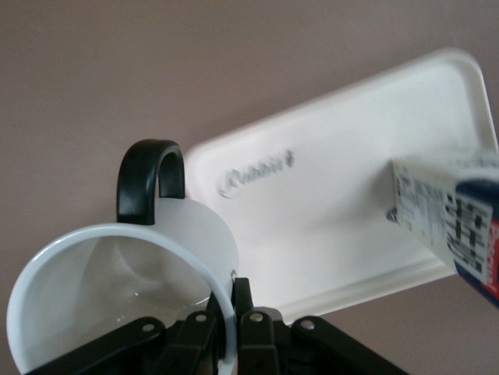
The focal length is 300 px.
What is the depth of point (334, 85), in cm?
29.9
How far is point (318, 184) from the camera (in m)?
0.318
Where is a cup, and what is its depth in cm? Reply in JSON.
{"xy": [102, 290], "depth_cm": 17.0}
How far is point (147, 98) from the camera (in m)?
0.310
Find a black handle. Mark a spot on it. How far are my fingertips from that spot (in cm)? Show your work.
Where the fingertips would meet: at (233, 305), depth ≈ 16.4 cm
Black handle: at (149, 180), depth ≈ 12.2 cm
Ahead = object depth - fingertip depth = 12.2 - 16.4 = -4.2 cm
Right of the fingertips ≈ -3.1 cm
Down from the fingertips ≈ -6.7 cm
Straight-line distance = √(ahead² + right² + down²) = √((-4.2)² + (-3.1)² + (-6.7)²) = 8.5 cm
